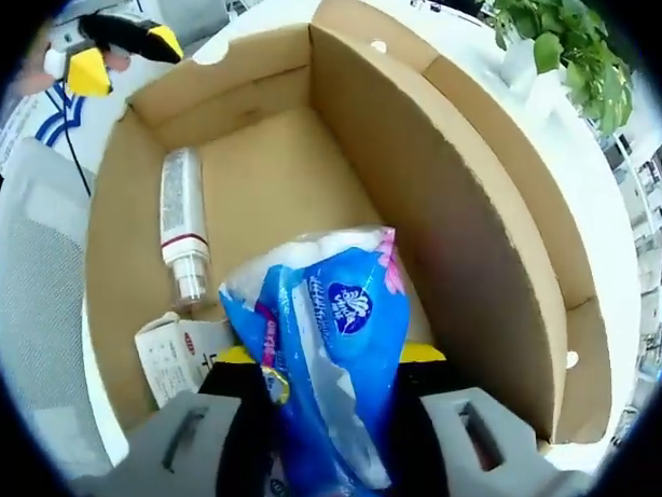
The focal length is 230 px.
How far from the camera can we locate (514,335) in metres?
0.061

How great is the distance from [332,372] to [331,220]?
0.102m

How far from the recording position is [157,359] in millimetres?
65

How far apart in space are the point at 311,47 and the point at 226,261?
173 mm

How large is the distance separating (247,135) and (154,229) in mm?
112

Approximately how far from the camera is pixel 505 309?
6.5 cm

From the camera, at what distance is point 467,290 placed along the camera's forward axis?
8.6cm

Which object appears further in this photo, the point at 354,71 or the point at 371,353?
the point at 354,71

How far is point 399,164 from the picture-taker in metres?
0.105

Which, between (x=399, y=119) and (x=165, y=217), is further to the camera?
(x=165, y=217)

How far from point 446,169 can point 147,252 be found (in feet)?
0.524

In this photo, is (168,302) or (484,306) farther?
(168,302)

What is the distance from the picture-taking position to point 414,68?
174 millimetres

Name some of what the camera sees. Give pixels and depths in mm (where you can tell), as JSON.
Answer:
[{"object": "box floor", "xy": [274, 182], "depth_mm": 159}, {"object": "small white carton", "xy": [177, 355], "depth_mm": 67}, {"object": "silver-white bottle", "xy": [182, 230], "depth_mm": 118}, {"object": "grey chair", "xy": [33, 301]}]

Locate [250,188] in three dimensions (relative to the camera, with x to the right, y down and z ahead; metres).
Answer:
(-0.060, -0.045, 0.157)

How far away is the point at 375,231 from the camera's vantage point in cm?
9.9

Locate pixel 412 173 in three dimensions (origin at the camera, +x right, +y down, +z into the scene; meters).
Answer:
(0.038, -0.035, 0.098)

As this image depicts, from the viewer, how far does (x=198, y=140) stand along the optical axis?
0.161 m
